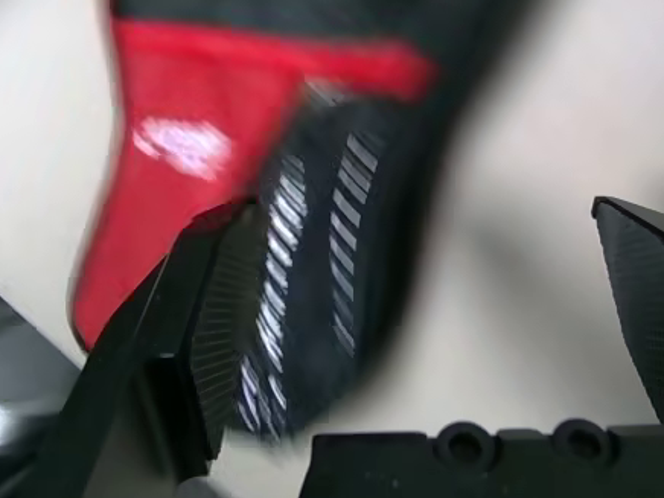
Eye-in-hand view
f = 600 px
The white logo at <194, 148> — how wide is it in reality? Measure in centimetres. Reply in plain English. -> The white logo at <194, 148> is approximately 1.5 centimetres in width.
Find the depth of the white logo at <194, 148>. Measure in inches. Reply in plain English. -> From where the picture was taken, the white logo at <194, 148> is about 7.4 inches away.
